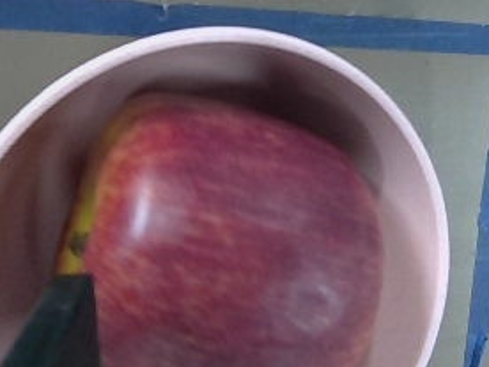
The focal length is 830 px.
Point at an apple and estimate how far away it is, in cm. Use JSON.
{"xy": [224, 227], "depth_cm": 17.6}
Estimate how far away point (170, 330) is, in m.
0.17
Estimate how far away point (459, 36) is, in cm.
26.4
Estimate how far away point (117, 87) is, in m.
0.19
